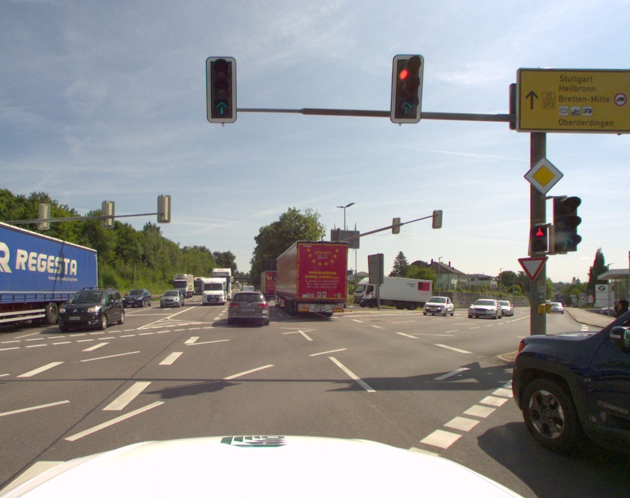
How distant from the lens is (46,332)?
13.2 m

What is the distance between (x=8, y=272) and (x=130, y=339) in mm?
5987

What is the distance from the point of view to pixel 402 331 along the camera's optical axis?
50.8 ft

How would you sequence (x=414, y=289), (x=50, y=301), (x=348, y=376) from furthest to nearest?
(x=414, y=289), (x=50, y=301), (x=348, y=376)

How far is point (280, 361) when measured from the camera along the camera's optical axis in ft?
26.2

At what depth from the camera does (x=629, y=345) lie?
339cm

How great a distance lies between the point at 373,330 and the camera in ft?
49.7

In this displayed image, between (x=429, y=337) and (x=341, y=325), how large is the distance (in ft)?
13.7

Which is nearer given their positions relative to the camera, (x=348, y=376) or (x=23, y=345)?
(x=348, y=376)

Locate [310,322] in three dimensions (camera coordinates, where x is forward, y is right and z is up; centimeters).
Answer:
(1840, -31, -342)

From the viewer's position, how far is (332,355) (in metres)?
9.09

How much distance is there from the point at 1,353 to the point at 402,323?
16.4m

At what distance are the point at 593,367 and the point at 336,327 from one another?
42.0ft

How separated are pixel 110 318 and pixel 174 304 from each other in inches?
687

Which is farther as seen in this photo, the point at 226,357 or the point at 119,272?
the point at 119,272

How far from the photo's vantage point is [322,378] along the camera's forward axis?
258 inches

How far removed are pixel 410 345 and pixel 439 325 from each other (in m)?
8.84

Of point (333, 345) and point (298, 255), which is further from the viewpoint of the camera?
point (298, 255)

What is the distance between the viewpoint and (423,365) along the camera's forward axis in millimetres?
8099

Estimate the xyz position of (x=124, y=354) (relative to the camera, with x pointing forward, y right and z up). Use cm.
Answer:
(836, -448, -242)

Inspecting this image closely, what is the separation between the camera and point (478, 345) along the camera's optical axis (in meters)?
12.1

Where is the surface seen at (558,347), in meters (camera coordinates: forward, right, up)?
(4.09, 2.25, -0.95)

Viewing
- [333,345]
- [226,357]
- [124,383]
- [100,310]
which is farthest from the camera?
[100,310]
